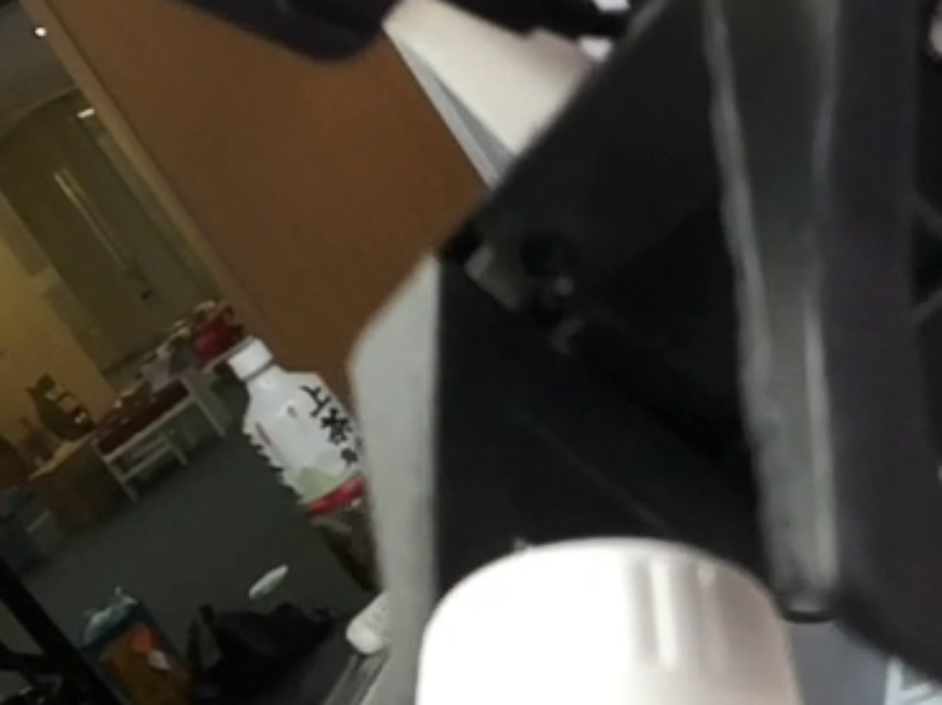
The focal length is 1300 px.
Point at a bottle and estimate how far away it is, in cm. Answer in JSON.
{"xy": [301, 428], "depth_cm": 95.5}
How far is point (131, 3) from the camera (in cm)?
153.7
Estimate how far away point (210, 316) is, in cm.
525.6
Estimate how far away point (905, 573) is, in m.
0.086
